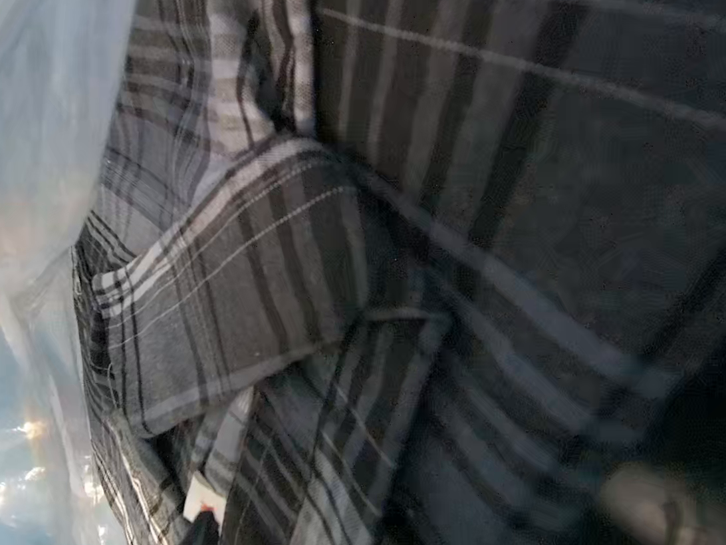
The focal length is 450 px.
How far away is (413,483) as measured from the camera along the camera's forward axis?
0.277ft

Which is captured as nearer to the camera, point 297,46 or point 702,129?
point 702,129

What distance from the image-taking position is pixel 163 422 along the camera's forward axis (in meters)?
0.134

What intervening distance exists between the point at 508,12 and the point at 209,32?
68mm

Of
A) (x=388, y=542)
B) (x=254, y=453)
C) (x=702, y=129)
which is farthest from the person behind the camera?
(x=254, y=453)

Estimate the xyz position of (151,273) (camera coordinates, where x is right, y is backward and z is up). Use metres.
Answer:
(-0.067, -0.131, 0.000)

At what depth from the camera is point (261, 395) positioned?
109 millimetres

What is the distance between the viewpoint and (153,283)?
0.427 feet

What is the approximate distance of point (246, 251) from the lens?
10.1 centimetres

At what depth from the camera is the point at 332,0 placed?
0.081 meters

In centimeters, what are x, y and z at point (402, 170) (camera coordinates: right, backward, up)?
(0.6, -7.9, 1.6)

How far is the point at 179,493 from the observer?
141 mm

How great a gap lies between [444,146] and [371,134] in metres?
0.016

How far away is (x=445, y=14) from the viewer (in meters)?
0.068

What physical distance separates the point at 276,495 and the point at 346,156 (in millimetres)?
76

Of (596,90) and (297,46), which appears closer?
(596,90)

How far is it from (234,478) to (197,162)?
0.267 ft

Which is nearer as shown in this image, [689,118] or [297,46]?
[689,118]

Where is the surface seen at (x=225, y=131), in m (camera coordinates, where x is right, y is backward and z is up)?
(-0.034, -0.105, 0.032)

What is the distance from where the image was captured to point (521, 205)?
0.067 meters

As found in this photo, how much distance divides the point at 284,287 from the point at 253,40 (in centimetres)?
5.0

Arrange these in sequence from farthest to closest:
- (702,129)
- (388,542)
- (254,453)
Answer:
(254,453) > (388,542) > (702,129)

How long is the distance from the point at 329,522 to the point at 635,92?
0.085 metres
